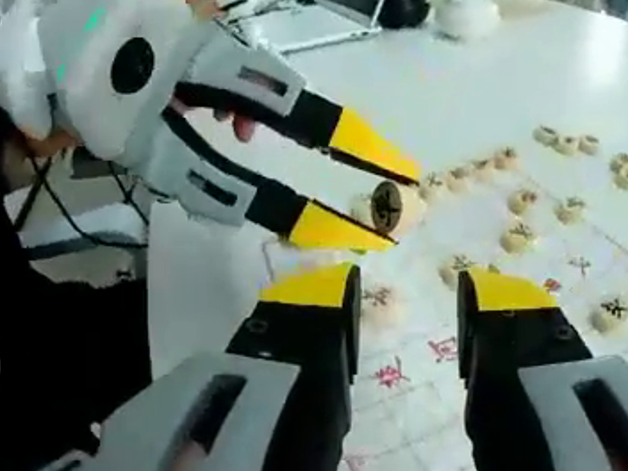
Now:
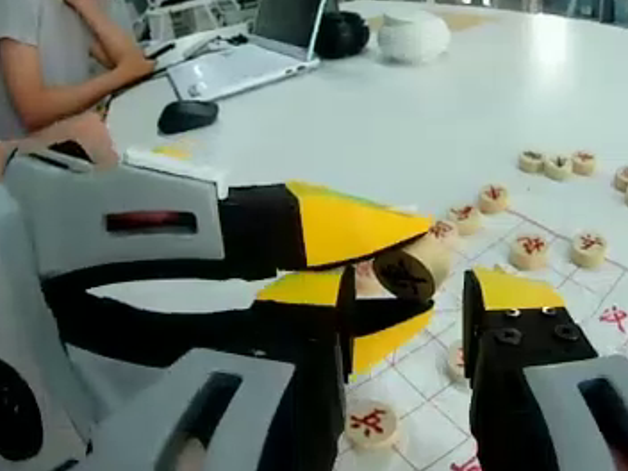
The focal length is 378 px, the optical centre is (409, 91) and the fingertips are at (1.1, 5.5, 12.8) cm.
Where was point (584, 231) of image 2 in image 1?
[573, 195]
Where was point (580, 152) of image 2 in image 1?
[588, 135]
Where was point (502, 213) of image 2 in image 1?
[511, 170]
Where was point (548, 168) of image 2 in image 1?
[558, 143]
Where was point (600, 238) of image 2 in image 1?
[584, 202]
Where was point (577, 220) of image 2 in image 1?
[570, 186]
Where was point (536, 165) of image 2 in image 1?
[549, 138]
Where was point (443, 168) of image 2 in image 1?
[472, 130]
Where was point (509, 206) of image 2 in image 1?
[517, 166]
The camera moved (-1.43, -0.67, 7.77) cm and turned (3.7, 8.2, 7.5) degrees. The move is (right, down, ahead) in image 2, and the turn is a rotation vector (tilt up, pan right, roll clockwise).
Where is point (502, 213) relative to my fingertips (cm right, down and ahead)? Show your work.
Same point in image 1: (511, 170)
Lens distortion: small
Without the rotation = (511, 170) rotated by (-3.7, -8.2, -7.5) degrees = (467, 183)
Shift in x = 467 - 502 = -35 px
Pixels from centre = 467 - 409 = 58 px
Depth = (focal length * move right - pixels from centre * move ahead) / shift = (378 * (-1.43) - 58 * 7.77) / (-35) = (-540.54 - 450.66) / (-35) = -991.2 / (-35) = 28.3 cm
Right of the camera ~ 7.4 cm
Down from the camera ~ 9.7 cm
From the fingertips = (right, down, depth) - fingertips = (7.4, 9.7, 28.3) - (1.1, 5.5, 12.8) = (6.3, 4.2, 15.5) cm
Between the fingers? no
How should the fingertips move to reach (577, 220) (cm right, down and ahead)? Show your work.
Same point in image 1: (570, 186)
Lens distortion: noticeable, but triangulation still works here
Without the rotation = (570, 186) rotated by (-3.7, -8.2, -7.5) degrees = (523, 189)
Shift in x = 523 - 577 = -54 px
Pixels from centre = 523 - 409 = 114 px
Depth = (focal length * move right - pixels from centre * move ahead) / shift = (378 * (-1.43) - 114 * 7.77) / (-54) = (-540.54 - 885.78) / (-54) = -1426.32 / (-54) = 26.4 cm
Right of the camera ~ 13.2 cm
Down from the camera ~ 10.2 cm
From the fingertips = (right, down, depth) - fingertips = (13.2, 10.2, 26.4) - (1.1, 5.5, 12.8) = (12.1, 4.7, 13.6) cm
Between the fingers? no
